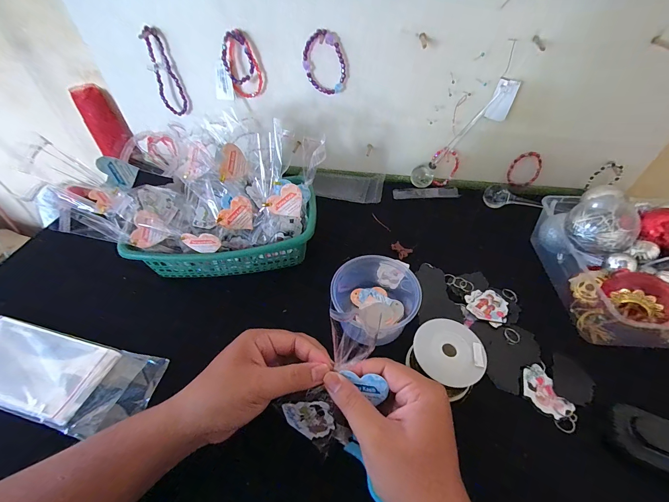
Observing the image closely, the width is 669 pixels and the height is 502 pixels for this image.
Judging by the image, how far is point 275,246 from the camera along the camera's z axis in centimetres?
37.8

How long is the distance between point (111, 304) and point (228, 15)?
52.8 cm

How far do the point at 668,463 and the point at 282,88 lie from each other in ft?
2.07

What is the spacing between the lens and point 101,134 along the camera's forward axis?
59.1 centimetres

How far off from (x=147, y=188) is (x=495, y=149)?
0.53 metres

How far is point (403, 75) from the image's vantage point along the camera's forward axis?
0.45 metres

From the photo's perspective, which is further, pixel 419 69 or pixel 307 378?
pixel 419 69

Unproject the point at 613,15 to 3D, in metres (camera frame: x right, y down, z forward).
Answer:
(0.346, -0.291, 0.369)

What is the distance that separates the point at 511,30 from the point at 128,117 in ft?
2.17

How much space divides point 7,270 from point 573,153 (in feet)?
2.98

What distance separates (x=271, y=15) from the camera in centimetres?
42.3

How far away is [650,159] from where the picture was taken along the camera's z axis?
475mm

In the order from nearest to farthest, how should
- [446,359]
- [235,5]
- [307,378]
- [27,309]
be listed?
[307,378], [446,359], [235,5], [27,309]

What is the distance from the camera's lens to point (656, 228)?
0.34 meters

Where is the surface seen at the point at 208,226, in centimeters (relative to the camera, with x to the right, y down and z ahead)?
(-15.8, -3.1, 37.4)

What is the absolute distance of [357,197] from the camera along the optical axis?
0.52 metres

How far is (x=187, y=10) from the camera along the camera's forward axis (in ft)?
1.44

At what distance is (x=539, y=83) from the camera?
1.412 feet

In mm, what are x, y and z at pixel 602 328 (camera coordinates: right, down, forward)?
(312, 90, 347)

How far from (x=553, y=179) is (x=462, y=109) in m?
0.21

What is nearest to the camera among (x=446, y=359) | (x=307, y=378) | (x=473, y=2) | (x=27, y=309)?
(x=307, y=378)

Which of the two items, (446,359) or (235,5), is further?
(235,5)

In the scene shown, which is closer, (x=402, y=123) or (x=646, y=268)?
(x=646, y=268)
